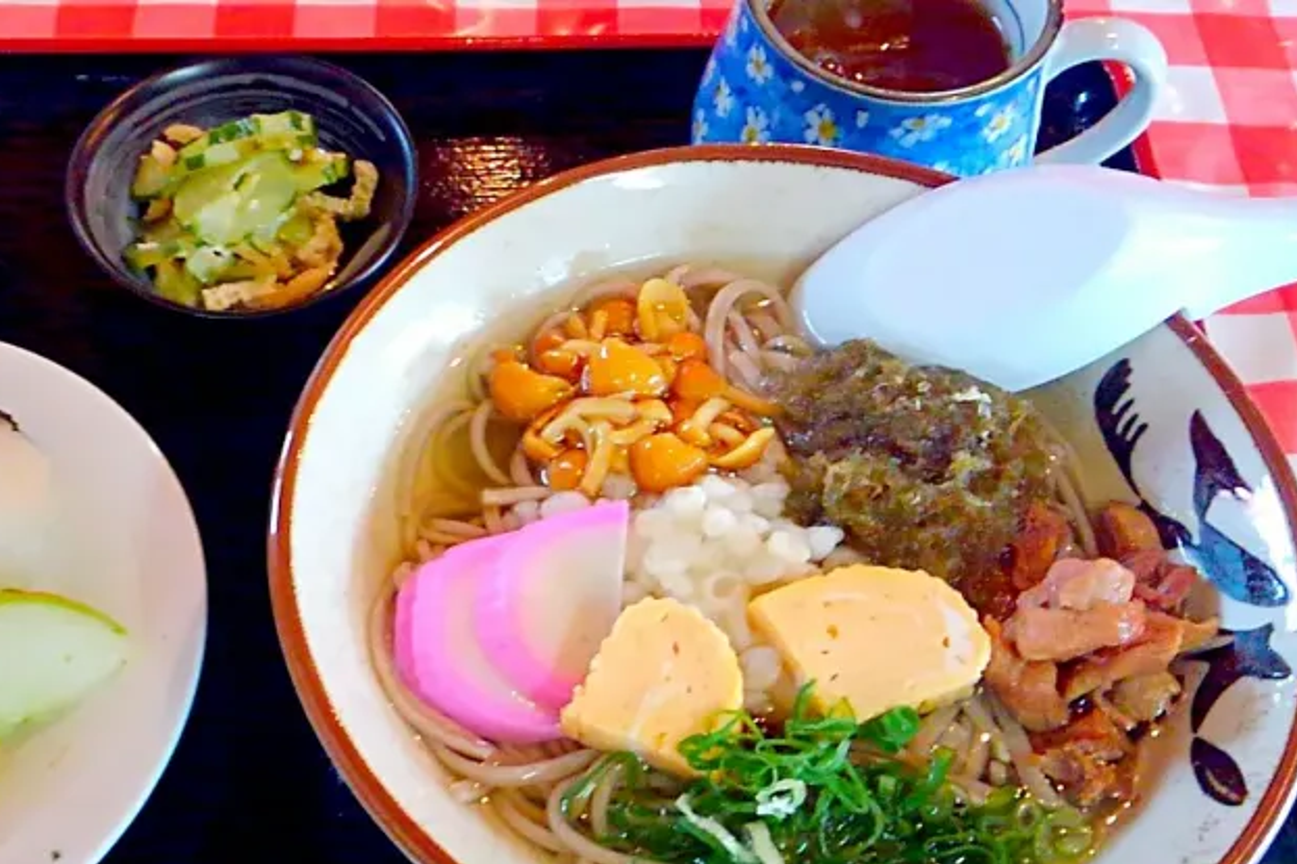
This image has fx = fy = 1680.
camera range to the small black bowl seen at (227, 103) (meters):
0.426
camera range to the surface at (885, 792) (meters):
0.306
camera range to the surface at (113, 750) (meters):
0.329
camera range to the surface at (32, 252) (meters):
0.414
camera range to the surface at (515, 434) (meters):
0.373
Distance (the surface at (515, 434), the small black bowl seen at (227, 103)) (meters):
0.124
Distance (the surface at (113, 750), the surface at (32, 252)) (meters):
0.145
